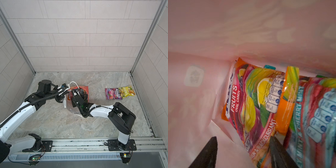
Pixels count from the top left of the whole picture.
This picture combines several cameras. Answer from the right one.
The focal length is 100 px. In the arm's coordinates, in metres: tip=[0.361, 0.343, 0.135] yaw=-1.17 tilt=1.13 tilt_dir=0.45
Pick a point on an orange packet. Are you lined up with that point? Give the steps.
Orange packet: pixel (240, 100)
Going straight down, the gripper lands at: (245, 149)
Offset right in the image ≈ -0.004 m
Offset up in the image ≈ 0.056 m
Image right, in the arm's axes = (cos(yaw), sin(yaw)) = (cos(-1.17), sin(-1.17)) = (0.390, -0.921)
Image up, in the arm's axes = (-sin(yaw), cos(yaw)) = (0.921, 0.390)
Move = offset right × image right + offset up × image up = -0.004 × (0.390, -0.921) + 0.056 × (0.921, 0.390) = (0.050, 0.026) m
Target = tip + move = (0.361, 0.343) + (0.050, 0.026) = (0.411, 0.369) m
Length of the move = √(0.050² + 0.026²) = 0.056 m
Lined up (within 0.02 m)? 0.056 ≥ 0.02, so no
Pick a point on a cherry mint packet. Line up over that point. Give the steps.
Cherry mint packet: pixel (314, 112)
Going straight down, the gripper lands at: (245, 149)
Offset right in the image ≈ 0.060 m
Offset up in the image ≈ 0.014 m
Image right, in the arm's axes = (cos(yaw), sin(yaw)) = (cos(-1.17), sin(-1.17)) = (0.390, -0.921)
Image up, in the arm's axes = (-sin(yaw), cos(yaw)) = (0.921, 0.390)
Move = offset right × image right + offset up × image up = 0.060 × (0.390, -0.921) + 0.014 × (0.921, 0.390) = (0.036, -0.050) m
Target = tip + move = (0.361, 0.343) + (0.036, -0.050) = (0.397, 0.293) m
Length of the move = √(0.036² + (-0.050)²) = 0.062 m
Lined up already (within 0.02 m)? 0.062 ≥ 0.02, so no
